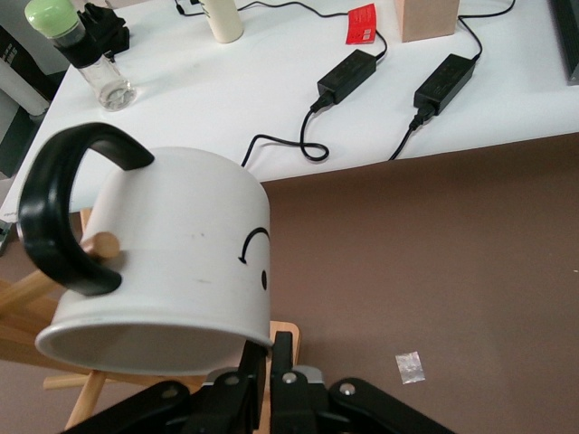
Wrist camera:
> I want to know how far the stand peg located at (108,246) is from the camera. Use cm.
It's 12.0 centimeters away.
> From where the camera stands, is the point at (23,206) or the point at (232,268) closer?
Should be the point at (23,206).
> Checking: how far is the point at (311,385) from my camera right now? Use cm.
About 12.1 centimeters from the camera.
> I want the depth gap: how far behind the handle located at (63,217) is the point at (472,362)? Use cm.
About 26.7 centimeters.
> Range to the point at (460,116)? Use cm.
Maybe 53.8 centimeters.
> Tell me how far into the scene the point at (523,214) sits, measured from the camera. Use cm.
I'd estimate 43.3 centimeters.
